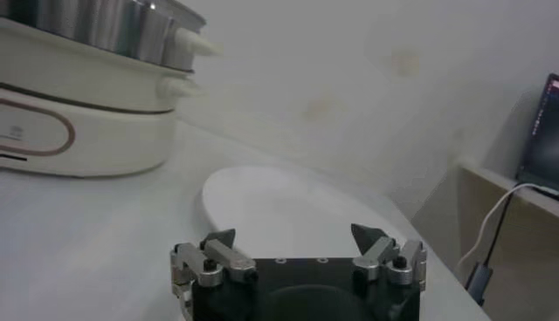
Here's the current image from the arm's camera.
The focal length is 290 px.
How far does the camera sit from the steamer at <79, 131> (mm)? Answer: 304 mm
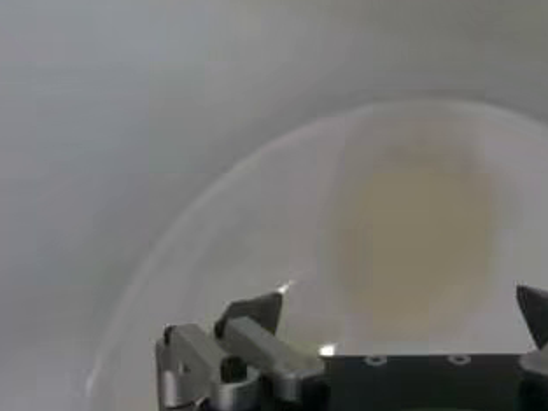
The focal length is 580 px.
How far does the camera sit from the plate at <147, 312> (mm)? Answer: 255 mm
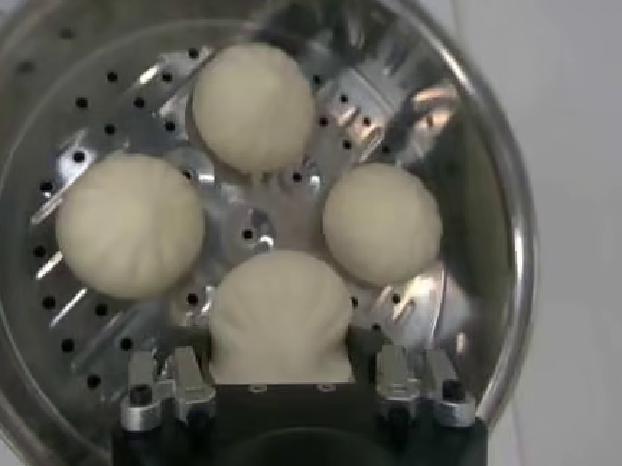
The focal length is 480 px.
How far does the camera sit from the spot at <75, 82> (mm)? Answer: 251 mm
